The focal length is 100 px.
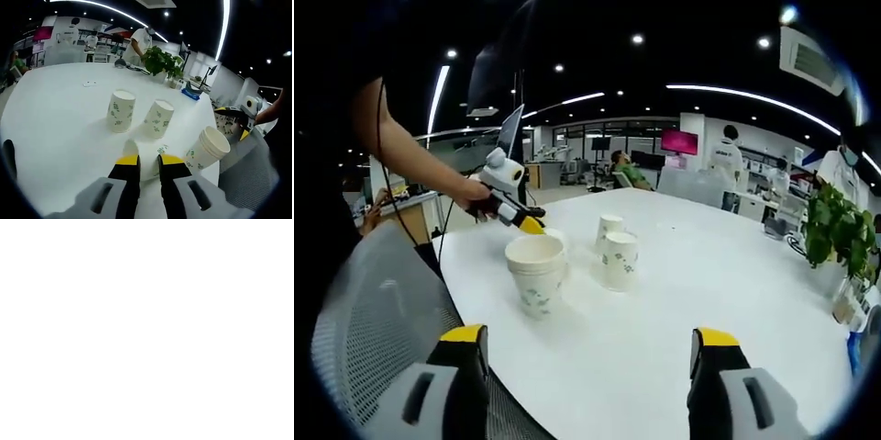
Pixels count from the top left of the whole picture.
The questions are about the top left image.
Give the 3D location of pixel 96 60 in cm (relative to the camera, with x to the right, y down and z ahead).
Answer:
(-155.1, -144.2, 230.3)

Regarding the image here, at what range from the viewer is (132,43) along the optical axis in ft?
4.067

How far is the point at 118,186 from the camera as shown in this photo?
1.87 inches

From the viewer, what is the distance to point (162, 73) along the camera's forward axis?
0.782 meters

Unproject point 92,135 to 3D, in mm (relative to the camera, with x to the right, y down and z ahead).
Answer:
(-124, 57, 181)

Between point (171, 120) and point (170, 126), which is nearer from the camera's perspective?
point (170, 126)

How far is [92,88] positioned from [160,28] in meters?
5.537

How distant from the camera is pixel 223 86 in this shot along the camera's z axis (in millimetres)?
4057

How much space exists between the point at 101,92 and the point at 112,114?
0.652 ft

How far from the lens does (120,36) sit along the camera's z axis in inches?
123.73

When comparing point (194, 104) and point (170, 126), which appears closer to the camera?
point (170, 126)

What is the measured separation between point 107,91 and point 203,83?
10.218 ft

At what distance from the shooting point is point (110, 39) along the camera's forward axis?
407.4 cm

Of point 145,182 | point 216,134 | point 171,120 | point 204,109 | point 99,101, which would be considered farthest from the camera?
point 204,109

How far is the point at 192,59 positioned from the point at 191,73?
3.015 feet

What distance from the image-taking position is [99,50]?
2227 mm

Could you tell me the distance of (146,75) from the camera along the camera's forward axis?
0.927 m
